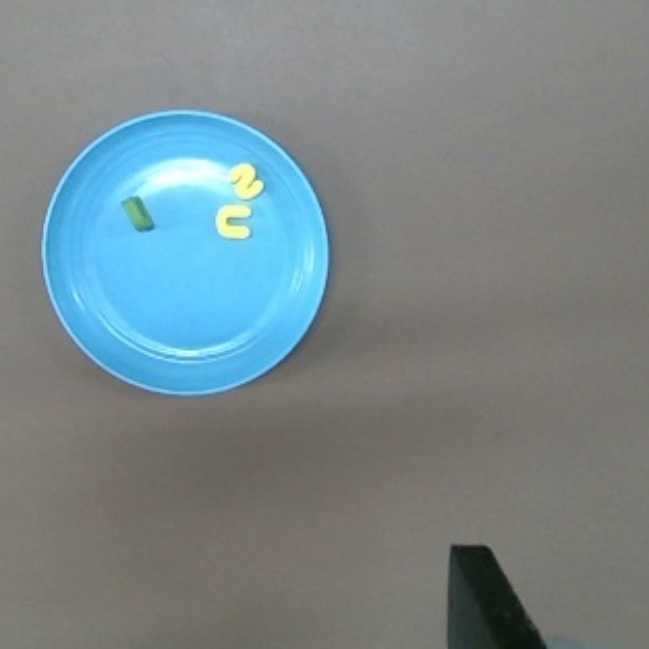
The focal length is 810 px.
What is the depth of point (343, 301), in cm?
57.8
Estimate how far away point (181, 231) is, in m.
0.567
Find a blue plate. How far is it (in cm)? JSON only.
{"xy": [187, 307], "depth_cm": 57.3}
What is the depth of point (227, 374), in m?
0.565
